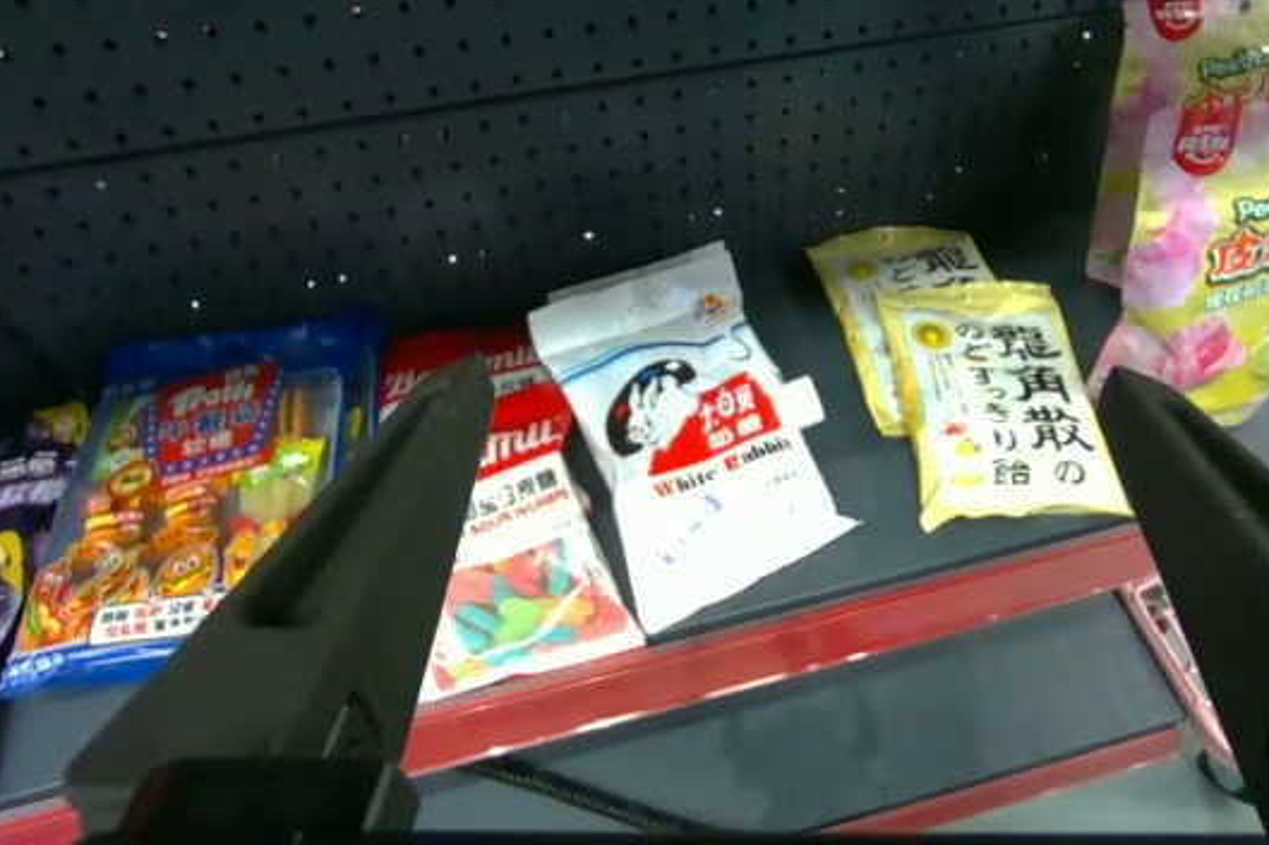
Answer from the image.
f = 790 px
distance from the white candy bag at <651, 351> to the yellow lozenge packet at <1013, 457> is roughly 24cm
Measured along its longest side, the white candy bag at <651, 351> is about 21cm.
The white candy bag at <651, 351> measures 12cm across.
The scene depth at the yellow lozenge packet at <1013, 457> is 49cm.
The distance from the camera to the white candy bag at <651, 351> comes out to 50cm.
